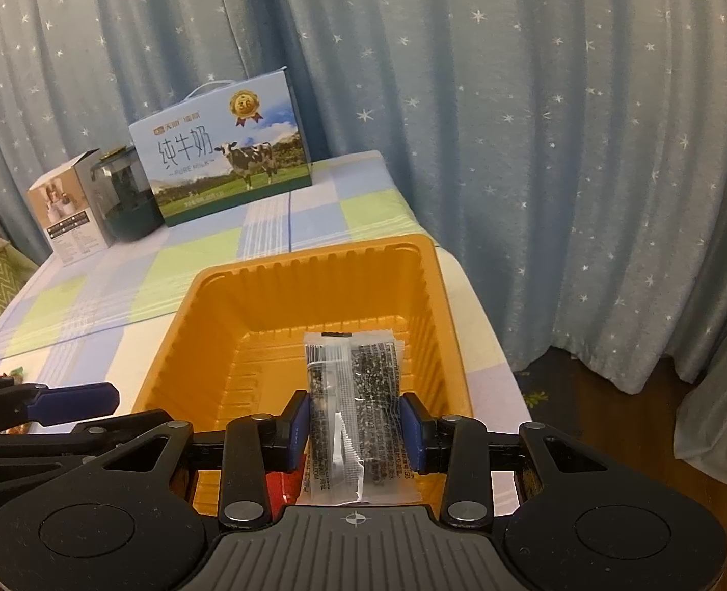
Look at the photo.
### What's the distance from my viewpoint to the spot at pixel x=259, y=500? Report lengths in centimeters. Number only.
5.9

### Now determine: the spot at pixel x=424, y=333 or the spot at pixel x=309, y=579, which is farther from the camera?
spot at pixel x=424, y=333

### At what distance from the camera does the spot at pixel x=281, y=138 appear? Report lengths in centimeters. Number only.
57.4

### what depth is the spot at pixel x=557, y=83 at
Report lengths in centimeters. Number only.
63.2

